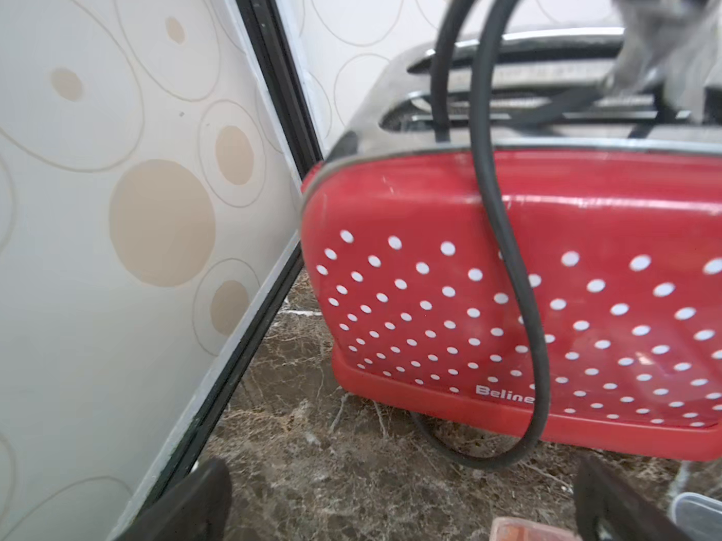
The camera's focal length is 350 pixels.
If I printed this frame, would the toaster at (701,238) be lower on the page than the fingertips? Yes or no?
no
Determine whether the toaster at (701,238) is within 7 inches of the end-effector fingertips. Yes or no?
yes
